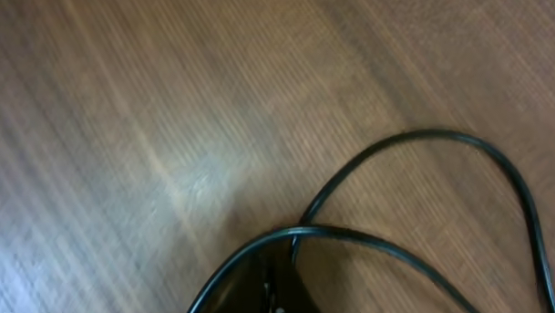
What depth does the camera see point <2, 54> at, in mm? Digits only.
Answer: 106
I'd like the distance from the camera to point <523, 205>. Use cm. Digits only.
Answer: 12.4
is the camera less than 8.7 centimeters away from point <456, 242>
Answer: no
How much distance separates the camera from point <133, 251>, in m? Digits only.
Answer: 0.100
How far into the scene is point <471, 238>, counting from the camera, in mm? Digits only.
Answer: 120
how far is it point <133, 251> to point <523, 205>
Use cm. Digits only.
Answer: 15.5
